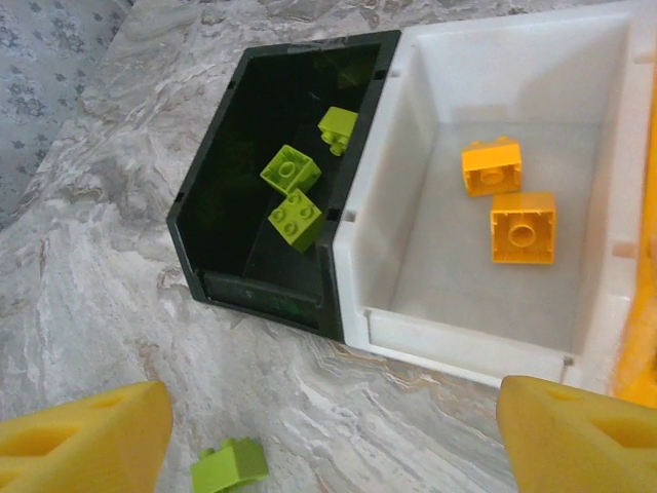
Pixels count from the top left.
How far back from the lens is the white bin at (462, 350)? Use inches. 7.4 in
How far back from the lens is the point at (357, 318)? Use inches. 8.2 in
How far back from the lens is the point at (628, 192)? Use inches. 5.9 in
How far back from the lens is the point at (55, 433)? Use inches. 2.8 in
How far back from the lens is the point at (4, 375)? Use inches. 15.0 in
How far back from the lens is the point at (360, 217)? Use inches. 7.7 in
